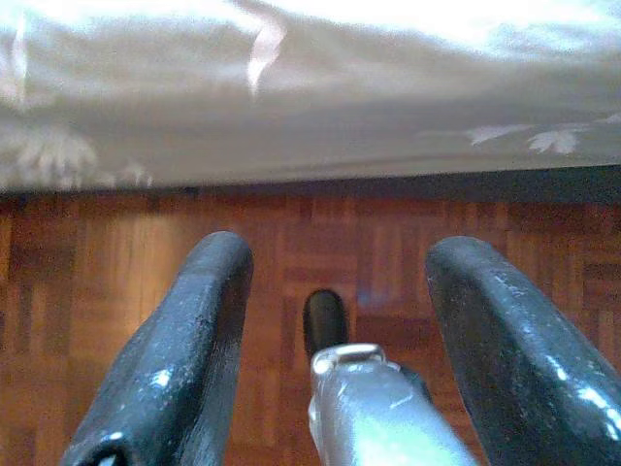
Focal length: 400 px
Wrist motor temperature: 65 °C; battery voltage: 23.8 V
(1) Guess how far the point at (353, 77) is from the lens. Give it in inches. Format: JSON
Solution: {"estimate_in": 11.2}
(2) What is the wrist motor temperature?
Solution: The wrist motor temperature is 65 °C.
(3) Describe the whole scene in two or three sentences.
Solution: Two dark, shiny gripper fingers reach in from the bottom of the view, with a silvery part between them, above a reddish-brown parquet floor. Across the top is a shiny, pale fabric with a light leaf-like pattern, and there is a dark strip beneath its edge.
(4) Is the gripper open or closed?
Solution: It is open.
(5) Measure how far the parquet floor at (117, 292) and the point at (414, 298) are from each other. Give it in inches. Format: JSON
Solution: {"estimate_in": 20.6}
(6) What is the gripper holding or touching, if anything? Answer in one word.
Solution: Nothing
